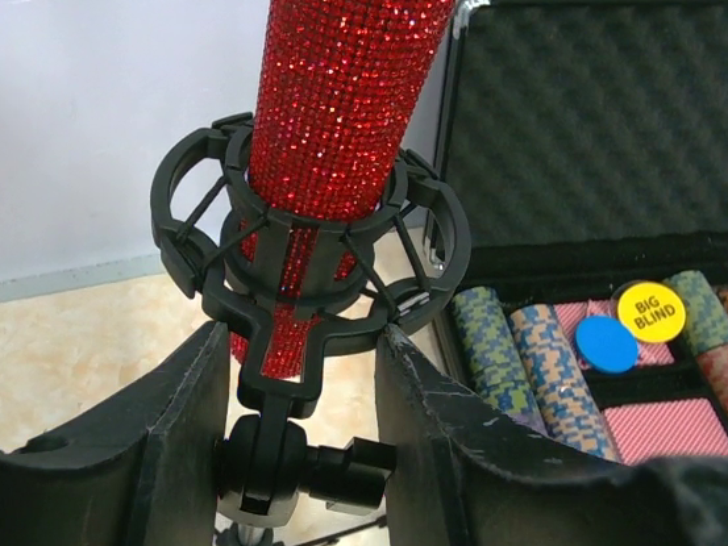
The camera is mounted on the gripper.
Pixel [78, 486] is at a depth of 44 millimetres.
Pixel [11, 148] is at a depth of 377 millimetres.
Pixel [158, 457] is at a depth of 69 millimetres.
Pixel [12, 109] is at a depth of 355 millimetres.
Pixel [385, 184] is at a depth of 142 millimetres.
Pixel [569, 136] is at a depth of 462 millimetres.
